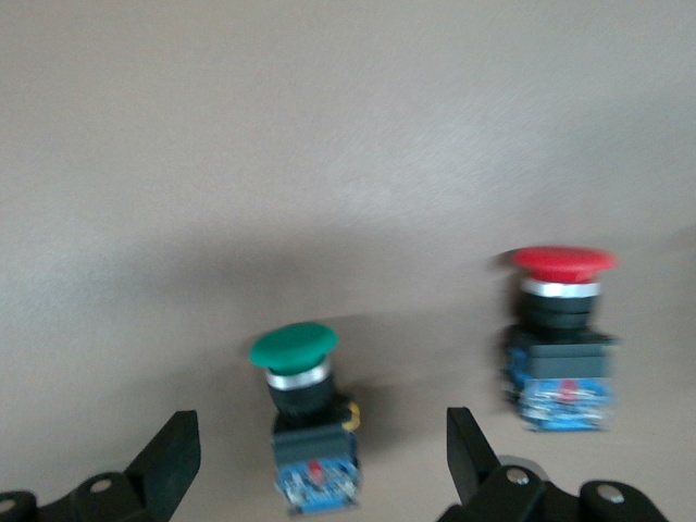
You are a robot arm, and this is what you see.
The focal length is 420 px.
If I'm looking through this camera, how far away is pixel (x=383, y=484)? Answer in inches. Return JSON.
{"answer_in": 8.0}
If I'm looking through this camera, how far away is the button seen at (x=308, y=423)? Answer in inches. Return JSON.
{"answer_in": 6.9}
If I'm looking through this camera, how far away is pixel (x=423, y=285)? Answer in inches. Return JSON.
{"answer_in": 7.5}
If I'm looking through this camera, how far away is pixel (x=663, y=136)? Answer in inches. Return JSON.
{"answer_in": 7.2}
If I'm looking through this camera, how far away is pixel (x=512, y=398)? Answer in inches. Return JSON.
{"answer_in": 7.3}
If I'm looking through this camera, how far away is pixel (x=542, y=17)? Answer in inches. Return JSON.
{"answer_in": 7.0}
